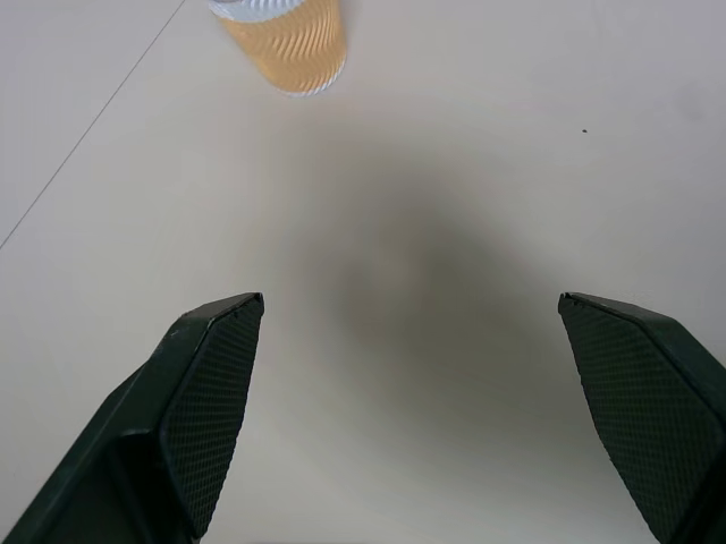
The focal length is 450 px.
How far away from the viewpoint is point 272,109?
28.1 cm

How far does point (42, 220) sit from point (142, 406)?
12.55 inches

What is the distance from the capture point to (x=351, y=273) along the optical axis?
0.763 ft

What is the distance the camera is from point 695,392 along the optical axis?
0.061m

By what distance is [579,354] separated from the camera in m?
0.095

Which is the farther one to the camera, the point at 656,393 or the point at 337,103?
the point at 337,103

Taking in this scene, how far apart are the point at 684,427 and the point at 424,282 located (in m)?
0.161

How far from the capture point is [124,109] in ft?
1.031

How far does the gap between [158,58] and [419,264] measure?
0.248m

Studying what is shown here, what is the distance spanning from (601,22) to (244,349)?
277mm

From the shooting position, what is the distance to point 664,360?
0.222ft

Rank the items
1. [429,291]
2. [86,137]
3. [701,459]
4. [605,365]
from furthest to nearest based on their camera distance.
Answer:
[86,137] → [429,291] → [605,365] → [701,459]

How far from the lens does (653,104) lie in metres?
0.235

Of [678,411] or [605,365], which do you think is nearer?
[678,411]

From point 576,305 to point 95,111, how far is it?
1.150 ft

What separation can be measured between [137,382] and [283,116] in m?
0.243

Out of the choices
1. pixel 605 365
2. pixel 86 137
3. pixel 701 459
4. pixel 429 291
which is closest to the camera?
pixel 701 459

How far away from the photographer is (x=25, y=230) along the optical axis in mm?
309

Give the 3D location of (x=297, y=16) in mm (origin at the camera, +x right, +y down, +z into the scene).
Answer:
(-30, -119, 205)

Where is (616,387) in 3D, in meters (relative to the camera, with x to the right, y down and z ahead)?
(0.047, 0.021, 0.082)

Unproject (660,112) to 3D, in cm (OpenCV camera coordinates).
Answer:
(15.7, -8.5, 23.3)

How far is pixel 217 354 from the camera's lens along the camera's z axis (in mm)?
75

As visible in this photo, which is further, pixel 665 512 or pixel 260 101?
pixel 260 101
